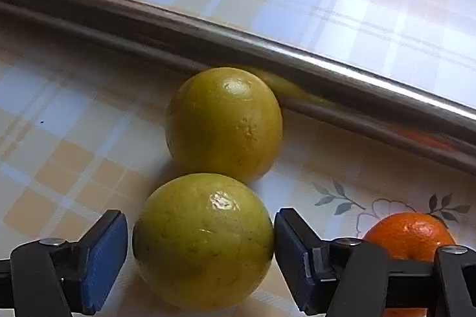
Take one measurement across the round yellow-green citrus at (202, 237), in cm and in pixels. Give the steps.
Real size ≈ 4.1 cm
Endpoints: (202, 173), (202, 310)
Size in the image = 310 - 173 = 137 px
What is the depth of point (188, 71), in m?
0.232
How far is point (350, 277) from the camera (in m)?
0.083
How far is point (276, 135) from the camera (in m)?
0.185
